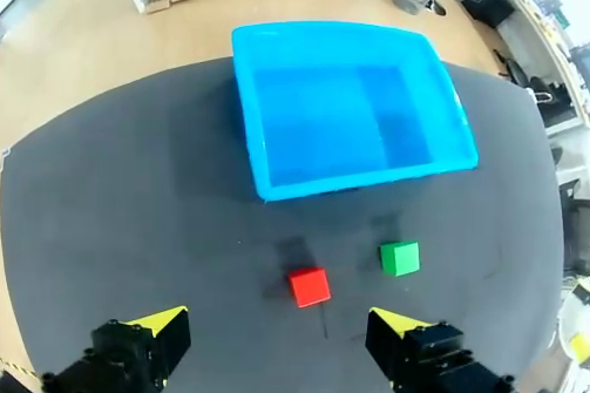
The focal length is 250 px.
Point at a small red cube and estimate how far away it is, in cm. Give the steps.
Pixel: (309, 283)
Edges: (305, 268), (315, 302)
Apparent size = sqrt((315 - 305)^2 + (302 - 268)^2) = 35 px
Actual size: about 3.2 cm
Depth = focal length * actual size / apparent size = 250 * 3.2 / 35 = 22.9 cm
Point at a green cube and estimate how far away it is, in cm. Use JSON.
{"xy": [400, 257], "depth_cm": 21.7}
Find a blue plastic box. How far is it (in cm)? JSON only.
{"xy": [351, 104], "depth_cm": 24.7}
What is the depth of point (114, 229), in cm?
22.8
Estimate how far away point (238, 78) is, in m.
0.17
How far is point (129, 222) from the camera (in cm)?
23.0
